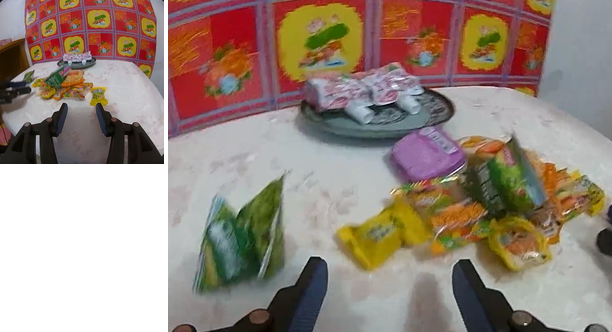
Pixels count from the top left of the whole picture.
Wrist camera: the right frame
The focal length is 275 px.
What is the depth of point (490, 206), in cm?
15.9
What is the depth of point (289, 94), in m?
0.342
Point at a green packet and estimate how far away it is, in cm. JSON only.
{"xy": [242, 232], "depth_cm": 12.1}
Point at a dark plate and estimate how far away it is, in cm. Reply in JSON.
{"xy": [435, 116], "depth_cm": 29.9}
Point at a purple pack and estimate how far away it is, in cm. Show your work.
Position in the image: (427, 155)
Endpoints: (392, 163), (459, 145)
Span in the image = sqrt((459 - 392)^2 + (163 - 145)^2) = 69 px
Actual span: about 5.3 cm
Distance = focal length * actual span / span in the image = 275 * 5.3 / 69 = 21.1 cm
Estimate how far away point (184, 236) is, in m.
0.153
